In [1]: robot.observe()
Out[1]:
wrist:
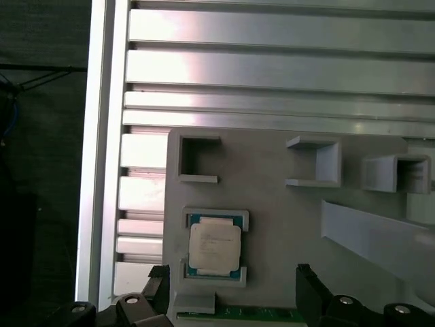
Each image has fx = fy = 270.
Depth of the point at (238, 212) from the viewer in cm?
23.1

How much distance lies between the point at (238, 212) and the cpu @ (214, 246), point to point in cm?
3.5

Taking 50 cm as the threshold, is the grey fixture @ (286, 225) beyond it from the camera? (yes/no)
no

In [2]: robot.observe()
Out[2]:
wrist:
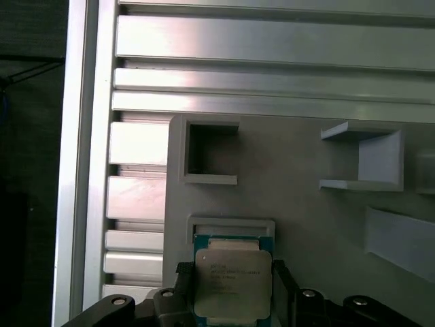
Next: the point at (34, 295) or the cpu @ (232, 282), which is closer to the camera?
cpu @ (232, 282)

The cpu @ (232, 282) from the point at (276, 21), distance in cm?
18.3

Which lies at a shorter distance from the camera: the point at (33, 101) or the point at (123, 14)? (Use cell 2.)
point at (123, 14)

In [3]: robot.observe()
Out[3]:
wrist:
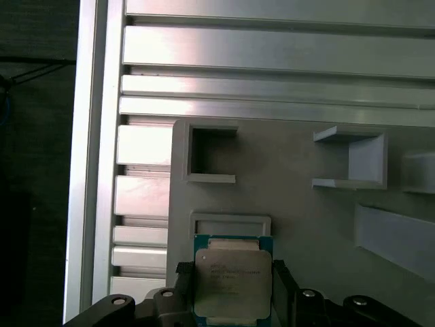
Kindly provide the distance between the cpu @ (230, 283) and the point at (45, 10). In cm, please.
138.5

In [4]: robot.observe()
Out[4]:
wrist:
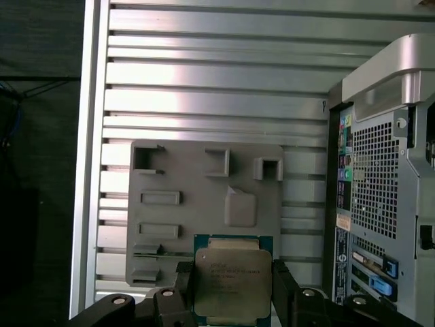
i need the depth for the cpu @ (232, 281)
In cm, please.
14.9

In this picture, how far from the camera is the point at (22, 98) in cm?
114.7

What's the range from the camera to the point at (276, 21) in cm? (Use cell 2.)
19.9

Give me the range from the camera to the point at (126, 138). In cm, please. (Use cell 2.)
19.9

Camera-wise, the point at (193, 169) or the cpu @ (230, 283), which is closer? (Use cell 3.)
cpu @ (230, 283)

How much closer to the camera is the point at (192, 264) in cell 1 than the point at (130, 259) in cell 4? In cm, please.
15.4

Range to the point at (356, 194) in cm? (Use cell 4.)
32.2

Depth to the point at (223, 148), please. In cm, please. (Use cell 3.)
20.6

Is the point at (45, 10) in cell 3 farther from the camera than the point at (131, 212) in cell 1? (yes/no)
yes

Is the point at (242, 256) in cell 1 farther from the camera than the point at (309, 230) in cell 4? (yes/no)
no

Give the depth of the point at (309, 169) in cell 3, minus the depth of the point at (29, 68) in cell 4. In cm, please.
-107.4

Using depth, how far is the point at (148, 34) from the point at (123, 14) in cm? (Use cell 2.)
2.7

